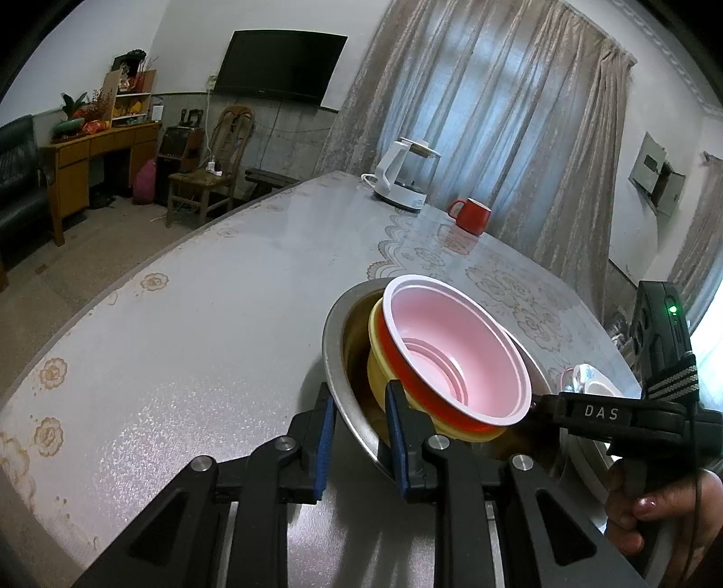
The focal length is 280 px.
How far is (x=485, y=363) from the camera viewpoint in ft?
0.621

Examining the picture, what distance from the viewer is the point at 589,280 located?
5.073 feet

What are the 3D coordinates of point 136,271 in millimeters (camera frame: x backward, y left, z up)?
(-185, 198, 39)

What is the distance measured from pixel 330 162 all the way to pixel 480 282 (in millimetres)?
1662

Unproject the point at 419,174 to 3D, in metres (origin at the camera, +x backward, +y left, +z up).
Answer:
(-1.659, -0.399, 0.944)

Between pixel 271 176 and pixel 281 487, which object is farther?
pixel 271 176

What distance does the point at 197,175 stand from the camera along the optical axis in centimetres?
157.3

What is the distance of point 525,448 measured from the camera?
0.146m

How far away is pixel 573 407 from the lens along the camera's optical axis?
0.112 m

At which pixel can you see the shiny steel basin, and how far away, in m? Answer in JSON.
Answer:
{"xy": [336, 375], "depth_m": 0.119}

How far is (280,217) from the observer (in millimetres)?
363

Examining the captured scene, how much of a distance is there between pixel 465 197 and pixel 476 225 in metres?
1.204

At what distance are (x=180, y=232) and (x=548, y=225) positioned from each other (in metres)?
2.600

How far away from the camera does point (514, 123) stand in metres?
1.296

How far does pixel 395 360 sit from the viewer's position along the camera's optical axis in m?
0.128

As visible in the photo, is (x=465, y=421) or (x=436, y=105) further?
(x=436, y=105)

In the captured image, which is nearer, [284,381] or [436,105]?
[284,381]

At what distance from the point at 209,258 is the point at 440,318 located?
0.708 ft
